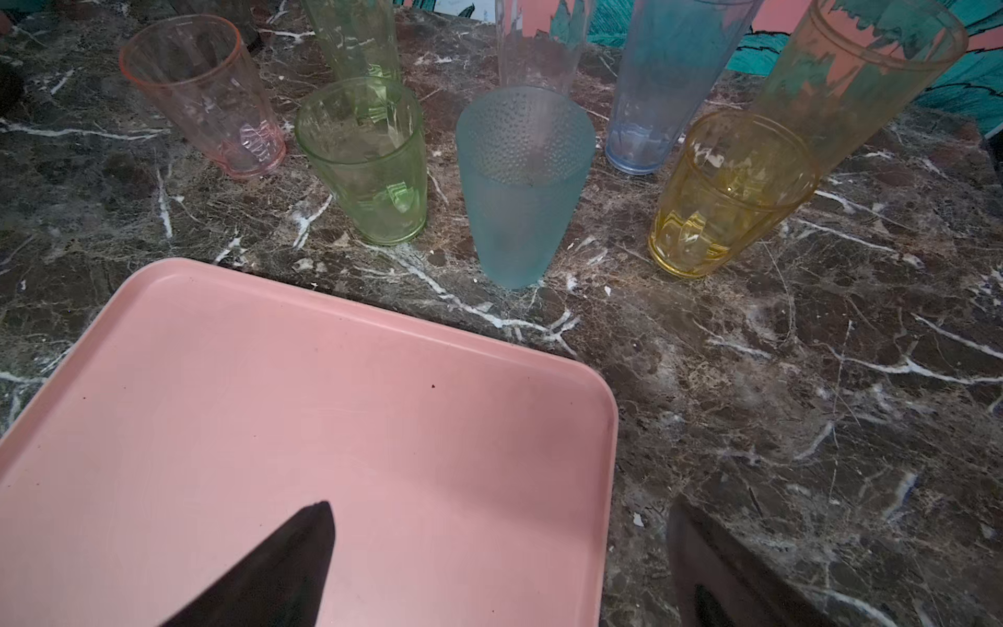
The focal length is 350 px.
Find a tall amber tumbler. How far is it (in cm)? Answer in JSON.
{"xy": [760, 164], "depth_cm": 25.5}
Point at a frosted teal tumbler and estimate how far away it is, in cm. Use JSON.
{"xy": [517, 218], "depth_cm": 20.8}
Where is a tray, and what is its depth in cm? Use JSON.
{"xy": [242, 397], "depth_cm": 24.8}
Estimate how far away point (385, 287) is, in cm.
29.0
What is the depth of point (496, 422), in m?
0.244
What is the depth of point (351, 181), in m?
0.231
